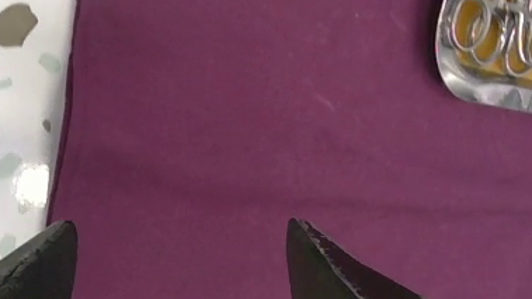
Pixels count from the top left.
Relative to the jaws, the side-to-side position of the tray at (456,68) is 13.5 centimetres to the right.
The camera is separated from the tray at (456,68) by 28.0 centimetres.
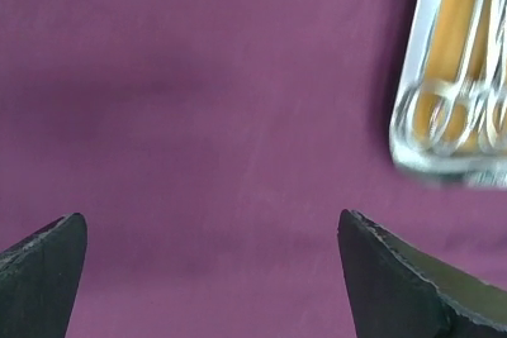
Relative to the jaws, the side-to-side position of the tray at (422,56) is 9.1 centimetres to the right.
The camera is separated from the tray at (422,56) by 22.2 centimetres.
